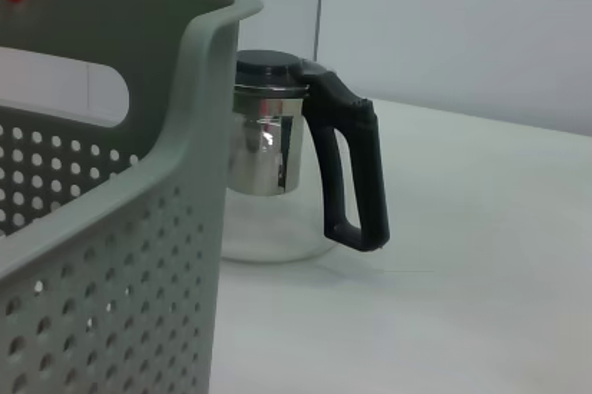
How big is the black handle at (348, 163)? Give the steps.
True size: about 11.1 cm
Endpoints: (332, 72), (364, 251)
Size in pixels = sqrt((364 - 332)^2 + (251 - 72)^2) = 182 px
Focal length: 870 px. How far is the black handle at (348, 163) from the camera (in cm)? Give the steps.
Distance = focal length * true size / size in pixels = 870 * 11.1 / 182 = 53.1 cm
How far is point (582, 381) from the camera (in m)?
0.450
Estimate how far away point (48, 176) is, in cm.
38.5
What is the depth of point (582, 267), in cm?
58.1
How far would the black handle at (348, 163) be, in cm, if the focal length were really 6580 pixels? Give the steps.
Distance = focal length * true size / size in pixels = 6580 * 11.1 / 182 = 401.3 cm
